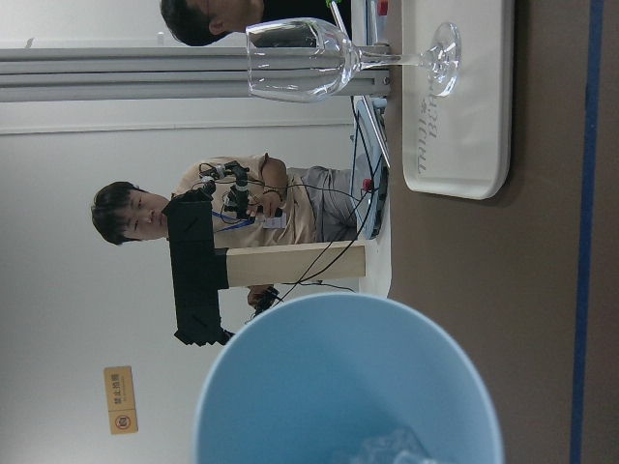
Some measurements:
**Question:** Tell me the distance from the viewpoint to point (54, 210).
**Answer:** approx. 234.3 centimeters

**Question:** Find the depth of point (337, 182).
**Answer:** approx. 157.9 centimeters

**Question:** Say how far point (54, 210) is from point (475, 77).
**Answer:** approx. 244.8 centimeters

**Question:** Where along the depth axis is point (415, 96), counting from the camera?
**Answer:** approx. 52.8 centimeters

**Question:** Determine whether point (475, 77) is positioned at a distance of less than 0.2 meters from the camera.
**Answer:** no

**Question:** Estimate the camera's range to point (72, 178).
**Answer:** approx. 233.7 centimeters

